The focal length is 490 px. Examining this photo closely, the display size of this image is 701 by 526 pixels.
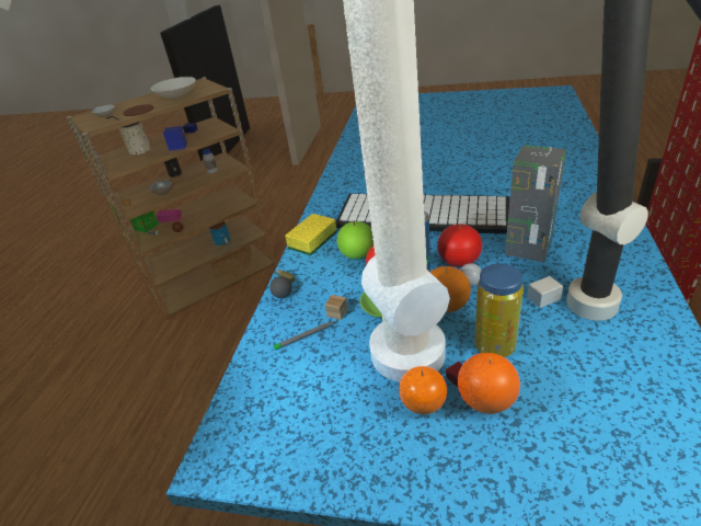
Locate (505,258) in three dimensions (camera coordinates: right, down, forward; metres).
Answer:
(0.286, -0.009, 0.907)

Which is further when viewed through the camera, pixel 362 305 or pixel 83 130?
pixel 83 130

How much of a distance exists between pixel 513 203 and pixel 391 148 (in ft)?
1.350

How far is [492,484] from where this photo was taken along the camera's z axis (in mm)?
570

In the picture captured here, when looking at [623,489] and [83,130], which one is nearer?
[623,489]

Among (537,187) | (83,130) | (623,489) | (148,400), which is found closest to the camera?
(623,489)

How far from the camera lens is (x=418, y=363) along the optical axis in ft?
2.243

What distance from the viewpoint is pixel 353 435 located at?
64.3cm

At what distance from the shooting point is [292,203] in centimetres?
273.7

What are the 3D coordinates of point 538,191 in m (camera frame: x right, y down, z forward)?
(0.310, -0.118, 0.811)

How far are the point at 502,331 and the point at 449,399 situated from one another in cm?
11.8

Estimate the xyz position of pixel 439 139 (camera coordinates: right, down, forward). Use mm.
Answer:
(248, -342, 1363)

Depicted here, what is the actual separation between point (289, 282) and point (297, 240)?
13.1 centimetres

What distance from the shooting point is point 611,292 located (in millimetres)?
754

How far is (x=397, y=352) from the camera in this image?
700 millimetres

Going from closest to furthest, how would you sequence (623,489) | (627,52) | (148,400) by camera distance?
(627,52), (623,489), (148,400)

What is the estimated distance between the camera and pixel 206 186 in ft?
6.266

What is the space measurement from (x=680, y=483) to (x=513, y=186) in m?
0.477

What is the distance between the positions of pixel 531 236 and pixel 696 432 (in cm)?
38.3

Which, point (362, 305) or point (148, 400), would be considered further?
point (148, 400)

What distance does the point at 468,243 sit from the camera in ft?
2.798

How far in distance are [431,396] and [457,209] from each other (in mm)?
507

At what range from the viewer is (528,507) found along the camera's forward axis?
54.5 centimetres
